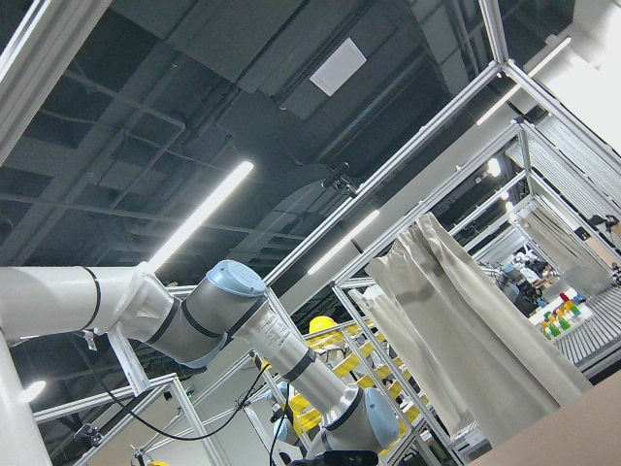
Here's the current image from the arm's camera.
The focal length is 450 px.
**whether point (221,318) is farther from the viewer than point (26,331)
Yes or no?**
Yes

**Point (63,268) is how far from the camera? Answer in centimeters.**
82.1 cm

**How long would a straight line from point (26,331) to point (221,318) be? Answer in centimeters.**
34.6 cm

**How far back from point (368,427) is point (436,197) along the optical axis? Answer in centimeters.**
121.0 cm

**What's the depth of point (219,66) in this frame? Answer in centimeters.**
319.3 cm

